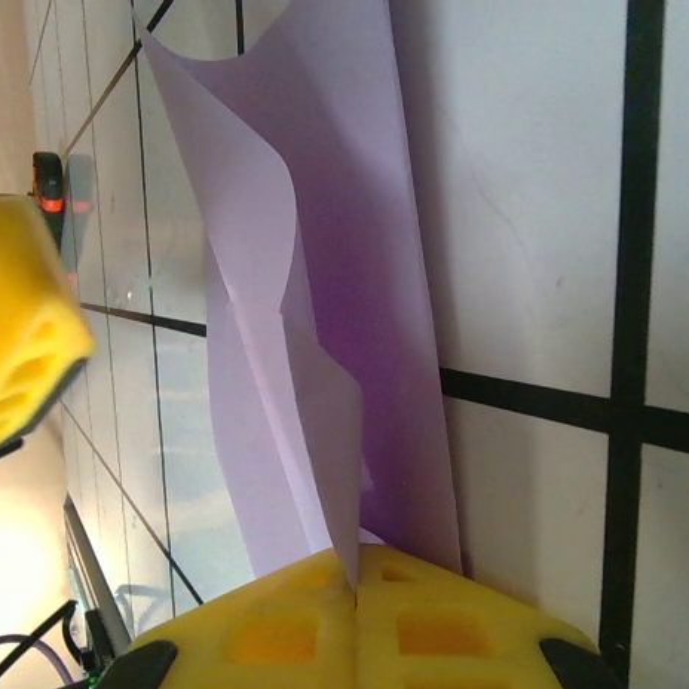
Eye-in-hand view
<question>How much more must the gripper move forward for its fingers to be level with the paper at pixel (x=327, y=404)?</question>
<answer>approximately 0.011 meters</answer>
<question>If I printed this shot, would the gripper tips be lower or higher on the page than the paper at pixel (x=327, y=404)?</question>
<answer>lower</answer>
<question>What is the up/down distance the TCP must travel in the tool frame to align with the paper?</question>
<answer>up: 0.026 meters</answer>
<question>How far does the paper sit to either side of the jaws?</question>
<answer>left: 0.004 meters</answer>
